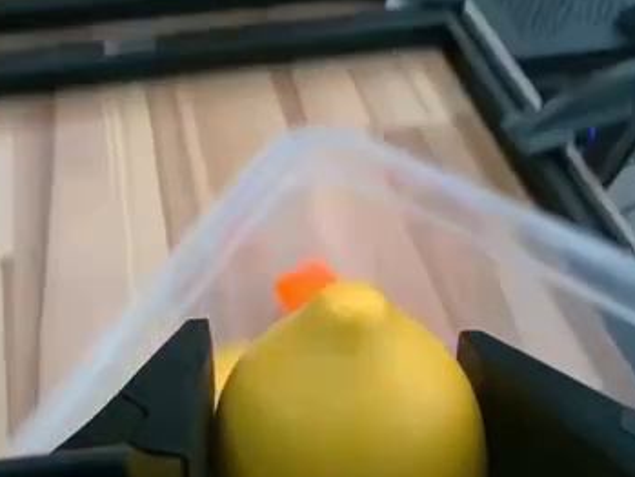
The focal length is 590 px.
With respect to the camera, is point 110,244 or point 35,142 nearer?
point 110,244

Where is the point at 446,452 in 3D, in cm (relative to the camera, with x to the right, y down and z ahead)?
(1.8, 3.0, 8.1)

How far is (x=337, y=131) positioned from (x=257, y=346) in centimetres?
14.7

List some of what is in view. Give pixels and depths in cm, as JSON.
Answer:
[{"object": "yellow lemon", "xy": [348, 416], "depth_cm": 7.9}]

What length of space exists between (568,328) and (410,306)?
7.0 centimetres

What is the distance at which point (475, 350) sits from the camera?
0.098 m

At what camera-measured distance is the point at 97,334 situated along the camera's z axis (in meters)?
0.238

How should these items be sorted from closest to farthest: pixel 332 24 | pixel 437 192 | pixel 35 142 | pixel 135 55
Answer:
1. pixel 437 192
2. pixel 35 142
3. pixel 135 55
4. pixel 332 24

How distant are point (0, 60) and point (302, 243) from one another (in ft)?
0.636

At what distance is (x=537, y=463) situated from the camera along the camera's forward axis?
0.260 ft

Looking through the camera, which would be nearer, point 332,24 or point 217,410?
point 217,410

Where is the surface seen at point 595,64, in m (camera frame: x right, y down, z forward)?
(0.323, -0.202, 0.703)

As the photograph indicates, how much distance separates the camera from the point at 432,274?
0.271 meters

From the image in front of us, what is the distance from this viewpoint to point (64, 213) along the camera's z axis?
10.69 inches

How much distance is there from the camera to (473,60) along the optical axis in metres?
0.345

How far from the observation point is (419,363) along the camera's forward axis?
0.085 meters

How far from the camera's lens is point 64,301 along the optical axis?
0.245m

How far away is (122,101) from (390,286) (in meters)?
0.178
